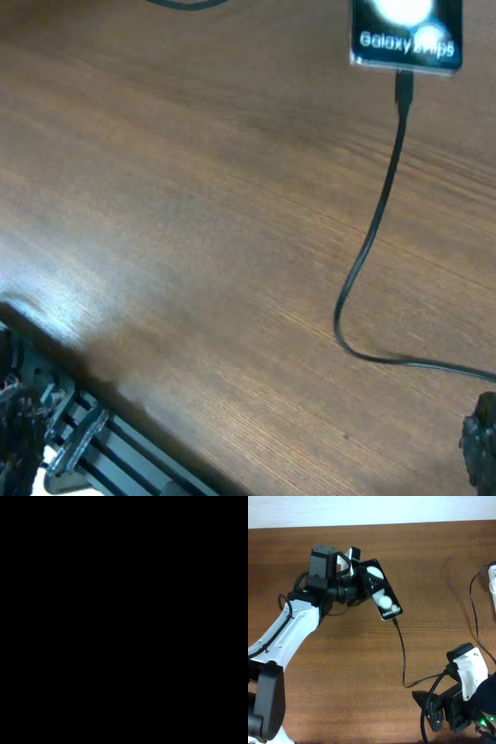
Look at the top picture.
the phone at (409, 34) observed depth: 260 mm.
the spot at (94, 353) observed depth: 462 mm.
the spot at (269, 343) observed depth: 408 mm.
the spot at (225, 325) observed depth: 427 mm.
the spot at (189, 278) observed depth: 456 mm.
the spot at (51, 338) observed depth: 484 mm.
